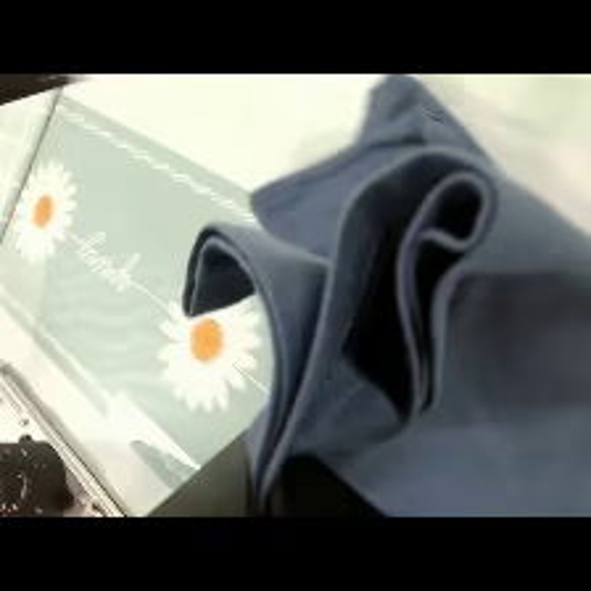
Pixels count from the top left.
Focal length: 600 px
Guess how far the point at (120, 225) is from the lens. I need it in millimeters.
639

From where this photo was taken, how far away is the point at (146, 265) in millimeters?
606

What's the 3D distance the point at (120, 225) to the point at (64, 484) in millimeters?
274

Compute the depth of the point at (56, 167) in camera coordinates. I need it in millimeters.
727

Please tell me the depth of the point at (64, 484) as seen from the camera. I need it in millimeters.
618

